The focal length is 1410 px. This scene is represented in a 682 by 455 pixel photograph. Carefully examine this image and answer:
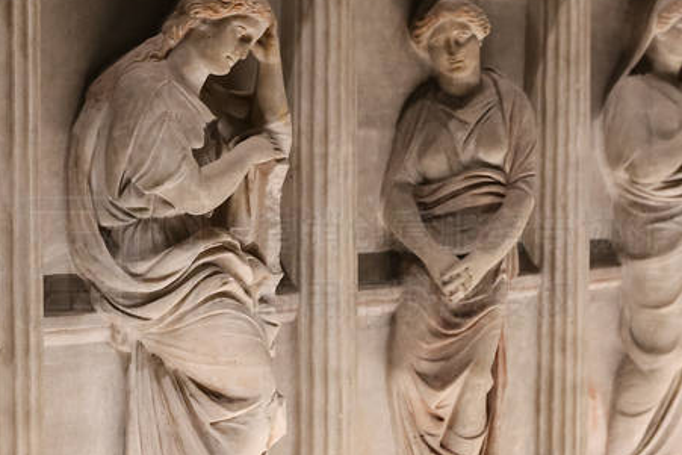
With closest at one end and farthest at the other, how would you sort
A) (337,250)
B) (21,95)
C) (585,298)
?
1. (21,95)
2. (337,250)
3. (585,298)

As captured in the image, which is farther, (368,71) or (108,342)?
(368,71)

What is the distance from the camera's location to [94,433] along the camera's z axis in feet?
15.5

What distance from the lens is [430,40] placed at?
5.69 meters

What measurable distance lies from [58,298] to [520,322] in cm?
229

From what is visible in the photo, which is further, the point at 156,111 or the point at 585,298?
the point at 585,298

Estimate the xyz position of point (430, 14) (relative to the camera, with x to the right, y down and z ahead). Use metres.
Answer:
(0.35, -0.84, 5.63)

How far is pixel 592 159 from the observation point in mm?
6519

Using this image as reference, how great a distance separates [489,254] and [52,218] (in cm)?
186

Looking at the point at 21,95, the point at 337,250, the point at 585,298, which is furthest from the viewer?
the point at 585,298

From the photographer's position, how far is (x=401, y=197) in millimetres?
5647

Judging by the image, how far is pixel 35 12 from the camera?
4.41m

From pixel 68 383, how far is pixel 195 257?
0.60 meters

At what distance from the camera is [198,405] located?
4.77 m

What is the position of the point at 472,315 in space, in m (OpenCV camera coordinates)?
(0.52, 0.35, 5.67)

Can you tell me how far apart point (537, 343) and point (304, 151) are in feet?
5.24

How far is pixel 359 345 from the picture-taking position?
555 centimetres

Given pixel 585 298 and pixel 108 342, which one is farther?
pixel 585 298

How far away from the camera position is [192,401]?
188 inches

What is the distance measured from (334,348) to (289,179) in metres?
0.65

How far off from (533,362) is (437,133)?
3.94 feet

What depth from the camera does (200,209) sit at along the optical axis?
15.6ft

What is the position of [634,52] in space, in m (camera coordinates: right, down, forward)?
(1.33, -0.79, 6.54)
